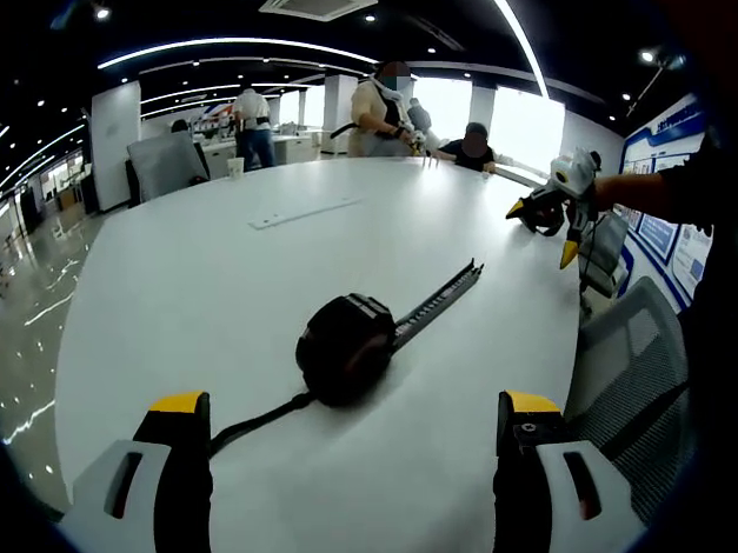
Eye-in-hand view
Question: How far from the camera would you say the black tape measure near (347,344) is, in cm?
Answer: ~16.8 centimeters

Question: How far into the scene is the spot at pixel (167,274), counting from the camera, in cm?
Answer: ~32.1 centimeters

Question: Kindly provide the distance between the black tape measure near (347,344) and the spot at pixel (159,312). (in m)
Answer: ~0.289 meters

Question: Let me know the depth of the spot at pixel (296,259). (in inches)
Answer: ~15.4 inches

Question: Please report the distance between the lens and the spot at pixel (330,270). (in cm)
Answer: ~37.5 centimeters

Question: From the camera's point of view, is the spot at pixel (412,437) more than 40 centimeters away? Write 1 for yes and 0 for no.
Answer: 0

